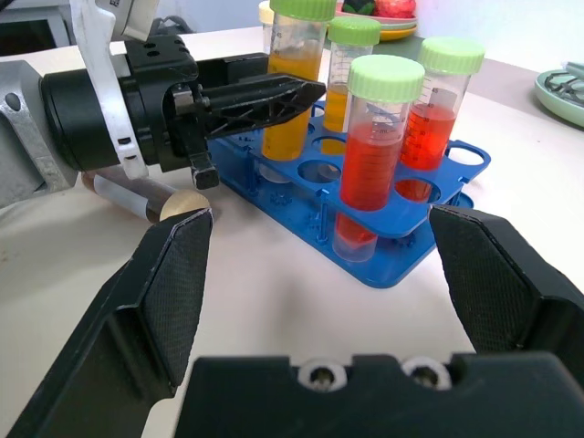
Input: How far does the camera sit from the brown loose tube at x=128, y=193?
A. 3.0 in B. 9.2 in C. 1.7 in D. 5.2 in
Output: B
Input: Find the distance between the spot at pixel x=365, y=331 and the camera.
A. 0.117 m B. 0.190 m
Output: B
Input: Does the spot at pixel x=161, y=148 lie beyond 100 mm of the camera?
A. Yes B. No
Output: A
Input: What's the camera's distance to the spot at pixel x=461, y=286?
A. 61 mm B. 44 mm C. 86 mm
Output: C
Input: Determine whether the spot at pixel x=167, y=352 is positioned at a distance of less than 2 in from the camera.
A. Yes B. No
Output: B
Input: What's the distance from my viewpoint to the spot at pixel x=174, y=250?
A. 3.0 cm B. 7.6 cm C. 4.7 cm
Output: B
